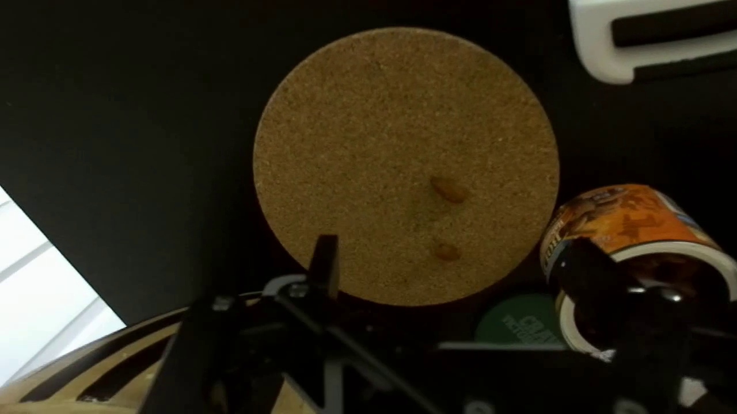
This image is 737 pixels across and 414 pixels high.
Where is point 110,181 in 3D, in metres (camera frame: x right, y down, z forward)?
(-0.178, -0.018, 0.288)

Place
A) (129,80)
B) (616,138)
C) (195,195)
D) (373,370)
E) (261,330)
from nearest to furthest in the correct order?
(373,370) < (261,330) < (616,138) < (129,80) < (195,195)

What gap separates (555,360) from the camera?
0.304 feet

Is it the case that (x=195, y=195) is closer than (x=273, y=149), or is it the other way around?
(x=273, y=149)

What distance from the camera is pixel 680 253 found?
7.88 inches

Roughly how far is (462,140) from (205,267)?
0.689ft

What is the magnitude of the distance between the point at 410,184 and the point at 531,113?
0.075 metres

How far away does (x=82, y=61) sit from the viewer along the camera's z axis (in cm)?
24.7

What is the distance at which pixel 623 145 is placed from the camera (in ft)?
0.748

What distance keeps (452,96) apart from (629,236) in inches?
4.23

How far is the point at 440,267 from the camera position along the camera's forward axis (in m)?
0.274

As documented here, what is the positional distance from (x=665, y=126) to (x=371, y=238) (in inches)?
6.82

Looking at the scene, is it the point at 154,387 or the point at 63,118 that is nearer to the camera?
the point at 154,387

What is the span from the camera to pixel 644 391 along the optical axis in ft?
0.240

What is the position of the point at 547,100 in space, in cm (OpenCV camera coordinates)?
(9.2, -5.7, 22.2)

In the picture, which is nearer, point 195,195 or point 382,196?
point 382,196

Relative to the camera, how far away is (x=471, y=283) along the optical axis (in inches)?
10.90

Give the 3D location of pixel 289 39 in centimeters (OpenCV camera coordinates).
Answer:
(-4.4, -9.0, 22.4)

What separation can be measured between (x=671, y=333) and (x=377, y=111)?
0.171 meters

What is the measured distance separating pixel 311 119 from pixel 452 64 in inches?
3.20

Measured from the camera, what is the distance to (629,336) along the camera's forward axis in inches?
3.63

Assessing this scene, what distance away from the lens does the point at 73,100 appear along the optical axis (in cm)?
26.0

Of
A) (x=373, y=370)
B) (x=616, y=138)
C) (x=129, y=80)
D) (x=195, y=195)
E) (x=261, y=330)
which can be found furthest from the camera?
(x=195, y=195)
